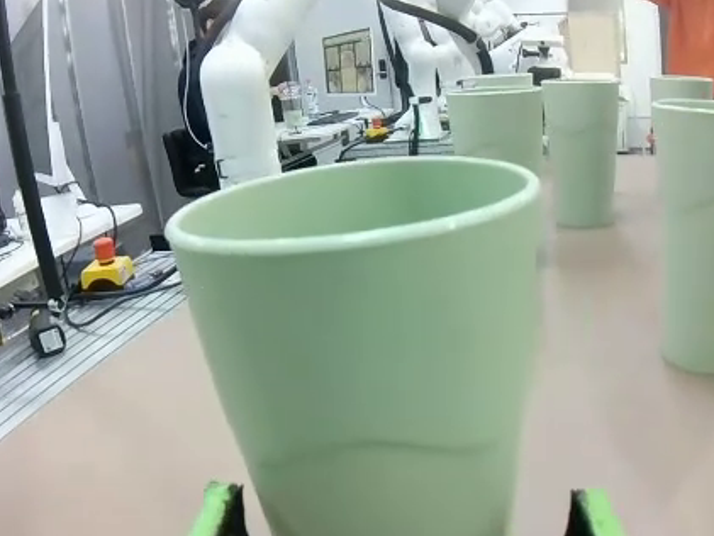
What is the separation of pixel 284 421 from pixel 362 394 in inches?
0.79

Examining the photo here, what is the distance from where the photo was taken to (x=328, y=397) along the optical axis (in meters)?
0.12

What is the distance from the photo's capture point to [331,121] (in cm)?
305.0

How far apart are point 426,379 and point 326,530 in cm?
5.0

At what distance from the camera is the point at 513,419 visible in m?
0.14

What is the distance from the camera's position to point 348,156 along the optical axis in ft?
8.20

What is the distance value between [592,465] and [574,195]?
429 mm

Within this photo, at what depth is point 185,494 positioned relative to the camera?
0.974 feet

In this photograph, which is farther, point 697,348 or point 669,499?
point 697,348

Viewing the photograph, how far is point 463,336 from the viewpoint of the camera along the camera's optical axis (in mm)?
120

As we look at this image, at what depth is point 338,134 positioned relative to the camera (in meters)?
2.68

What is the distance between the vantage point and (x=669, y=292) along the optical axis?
0.35 meters

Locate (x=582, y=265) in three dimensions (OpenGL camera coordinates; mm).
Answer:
(212, 5, -550)

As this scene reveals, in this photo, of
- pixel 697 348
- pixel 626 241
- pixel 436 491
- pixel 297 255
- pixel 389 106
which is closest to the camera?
pixel 297 255

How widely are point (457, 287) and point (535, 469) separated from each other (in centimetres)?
20.7

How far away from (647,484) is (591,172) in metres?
0.44

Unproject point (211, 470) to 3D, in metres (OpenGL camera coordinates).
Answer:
(-0.081, -0.110, -0.317)

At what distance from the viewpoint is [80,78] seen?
355.4cm

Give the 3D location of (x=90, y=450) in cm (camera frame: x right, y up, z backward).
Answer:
(-16.7, -11.1, -34.6)

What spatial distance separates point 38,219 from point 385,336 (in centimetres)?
74.1

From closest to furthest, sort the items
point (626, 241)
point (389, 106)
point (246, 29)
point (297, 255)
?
point (297, 255), point (626, 241), point (246, 29), point (389, 106)

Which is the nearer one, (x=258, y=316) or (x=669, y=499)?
(x=258, y=316)

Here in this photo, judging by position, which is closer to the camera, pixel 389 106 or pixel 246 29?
pixel 246 29
